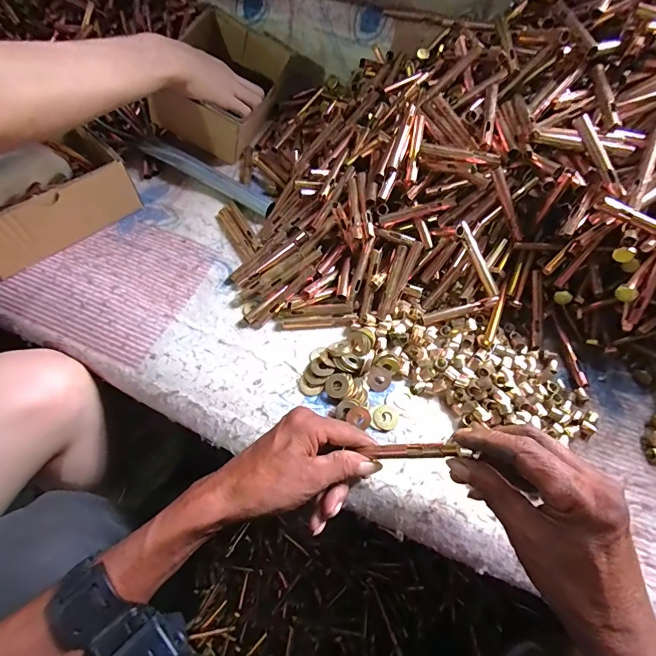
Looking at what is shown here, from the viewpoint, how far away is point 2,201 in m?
0.42

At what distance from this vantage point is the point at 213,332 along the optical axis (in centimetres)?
42.0

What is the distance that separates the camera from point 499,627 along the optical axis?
650mm

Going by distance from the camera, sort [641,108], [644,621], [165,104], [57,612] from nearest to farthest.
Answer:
[644,621]
[57,612]
[641,108]
[165,104]

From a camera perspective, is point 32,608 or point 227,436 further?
point 227,436

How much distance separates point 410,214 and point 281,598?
0.62 metres

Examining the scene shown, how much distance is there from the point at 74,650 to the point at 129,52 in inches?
20.16

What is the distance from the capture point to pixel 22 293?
422 millimetres

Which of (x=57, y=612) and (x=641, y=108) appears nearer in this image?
(x=57, y=612)

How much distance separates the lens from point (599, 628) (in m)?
0.21

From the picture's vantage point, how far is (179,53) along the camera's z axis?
1.404 feet

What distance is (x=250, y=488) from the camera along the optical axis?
277mm

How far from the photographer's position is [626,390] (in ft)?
1.33

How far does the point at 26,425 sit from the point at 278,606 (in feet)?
1.59

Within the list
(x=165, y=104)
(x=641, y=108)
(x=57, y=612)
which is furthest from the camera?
(x=165, y=104)

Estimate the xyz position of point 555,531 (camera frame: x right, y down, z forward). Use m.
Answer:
(0.136, 0.122, 0.228)

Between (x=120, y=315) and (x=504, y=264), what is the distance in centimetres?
42.9

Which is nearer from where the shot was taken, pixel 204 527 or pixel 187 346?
pixel 204 527

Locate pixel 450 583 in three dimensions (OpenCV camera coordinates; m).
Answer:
(0.216, 0.450, 0.670)

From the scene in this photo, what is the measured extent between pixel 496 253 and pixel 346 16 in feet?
1.51

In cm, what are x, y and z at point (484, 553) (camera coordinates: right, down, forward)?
(13.2, 19.1, 32.1)

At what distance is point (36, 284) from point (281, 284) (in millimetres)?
275

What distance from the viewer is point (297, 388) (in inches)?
15.45
